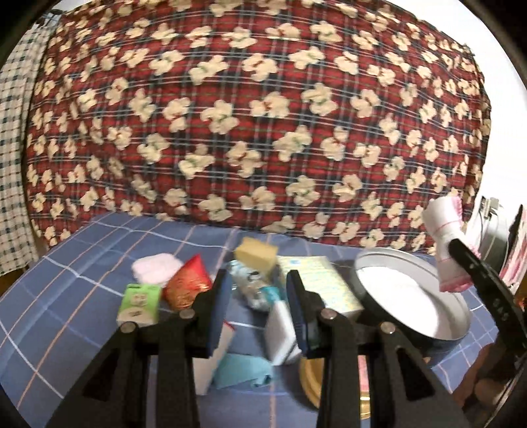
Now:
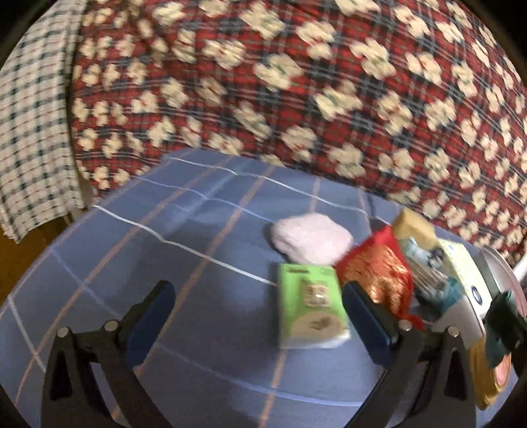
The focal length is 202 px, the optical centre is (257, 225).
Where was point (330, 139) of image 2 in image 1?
[196, 193]
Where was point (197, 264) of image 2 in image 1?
[92, 288]
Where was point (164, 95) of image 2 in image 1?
[89, 169]
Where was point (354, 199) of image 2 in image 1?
[219, 238]
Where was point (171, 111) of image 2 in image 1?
[94, 182]
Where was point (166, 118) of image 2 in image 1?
[91, 188]
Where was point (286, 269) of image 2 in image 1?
[128, 286]
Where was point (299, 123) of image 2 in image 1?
[172, 185]
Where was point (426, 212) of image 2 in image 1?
[309, 234]
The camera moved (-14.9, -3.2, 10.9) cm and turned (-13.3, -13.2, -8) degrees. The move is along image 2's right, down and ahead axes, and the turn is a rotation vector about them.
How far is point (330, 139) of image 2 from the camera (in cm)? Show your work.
Match in image 1: (196, 193)
Lens distortion: too large to triangulate
Depth ≈ 31.9 cm
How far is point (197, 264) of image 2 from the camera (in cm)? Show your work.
Match in image 1: (92, 288)
Lens distortion: too large to triangulate
Depth ≈ 18.0 cm
